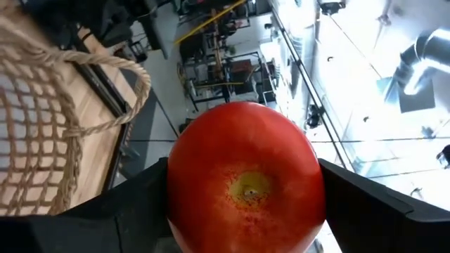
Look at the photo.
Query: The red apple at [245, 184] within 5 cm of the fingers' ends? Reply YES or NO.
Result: YES.
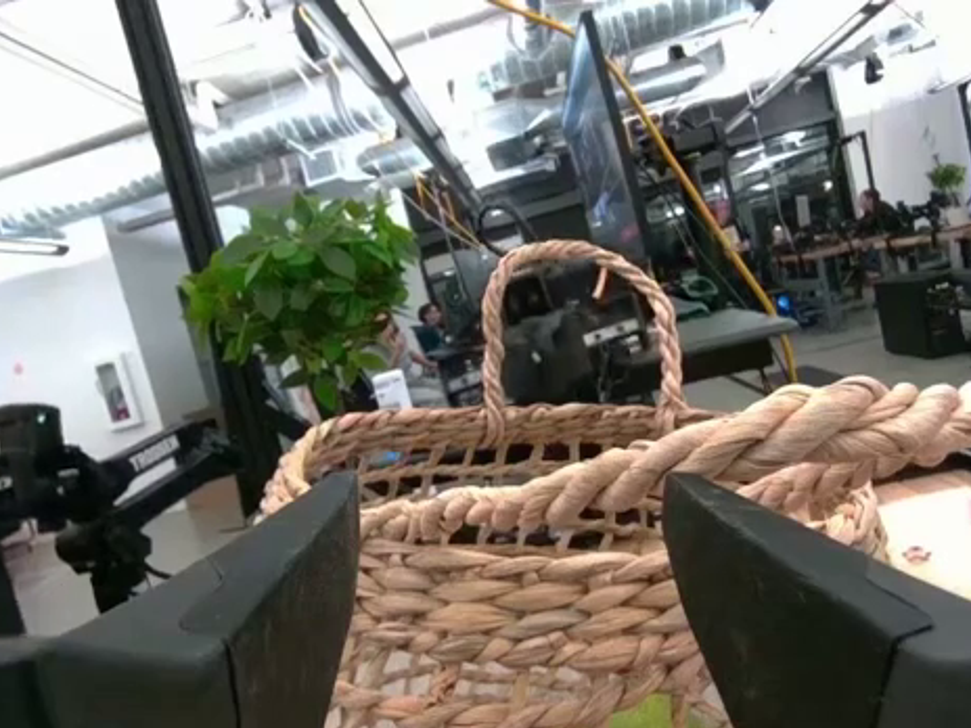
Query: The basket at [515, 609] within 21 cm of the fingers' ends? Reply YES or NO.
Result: YES.
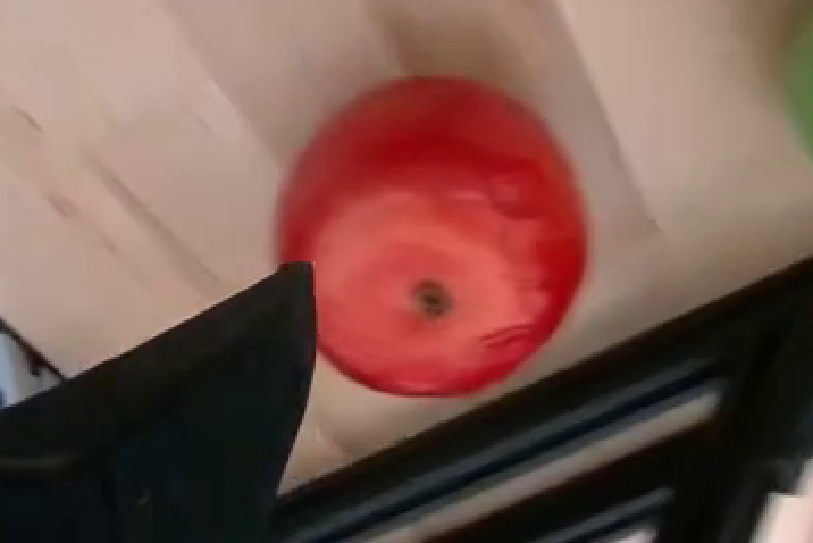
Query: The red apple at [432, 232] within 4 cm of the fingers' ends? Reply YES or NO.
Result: NO.
